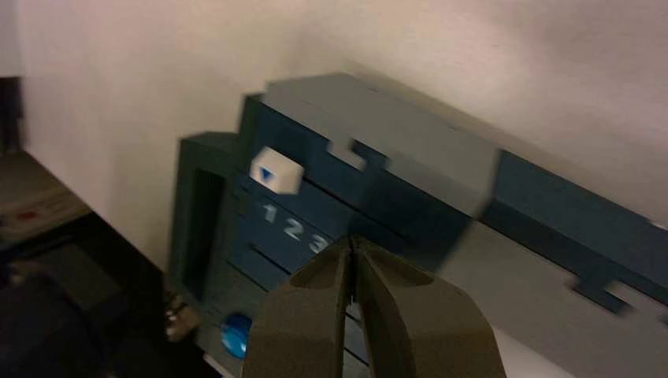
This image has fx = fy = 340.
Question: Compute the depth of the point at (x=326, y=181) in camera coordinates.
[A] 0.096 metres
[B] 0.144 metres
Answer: B

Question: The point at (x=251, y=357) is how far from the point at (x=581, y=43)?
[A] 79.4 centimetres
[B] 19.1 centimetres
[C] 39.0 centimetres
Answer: B

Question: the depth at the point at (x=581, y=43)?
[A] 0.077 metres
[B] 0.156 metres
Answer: B

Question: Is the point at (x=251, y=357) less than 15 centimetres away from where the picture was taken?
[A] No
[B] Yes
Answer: B

